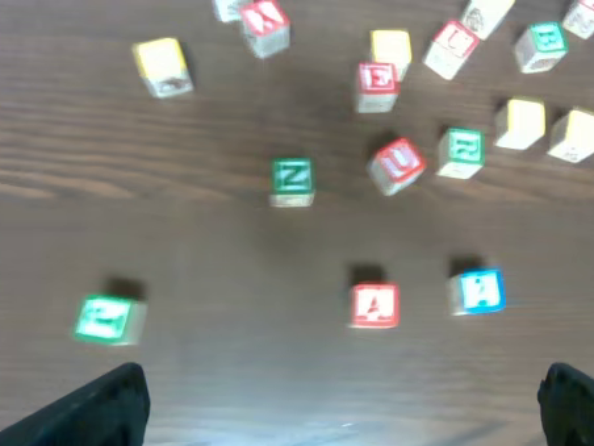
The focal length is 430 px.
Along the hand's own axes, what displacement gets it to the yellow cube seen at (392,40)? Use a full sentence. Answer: Along the gripper's own axes, the yellow cube seen at (392,40) is offset from the fingertips by 1.7 inches right, 2.5 inches up and 12.6 inches forward.
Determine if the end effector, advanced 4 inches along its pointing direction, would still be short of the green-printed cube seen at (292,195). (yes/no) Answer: Yes.
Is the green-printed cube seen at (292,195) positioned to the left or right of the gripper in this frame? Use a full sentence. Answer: In this image, the green-printed cube seen at (292,195) sits on the gripper's left.
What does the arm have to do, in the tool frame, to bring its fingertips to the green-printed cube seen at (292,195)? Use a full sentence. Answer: The hand-frame displacement from the fingertips to the green-printed cube seen at (292,195) is 1.4 inches left, 1.6 inches down and 9.0 inches forward.
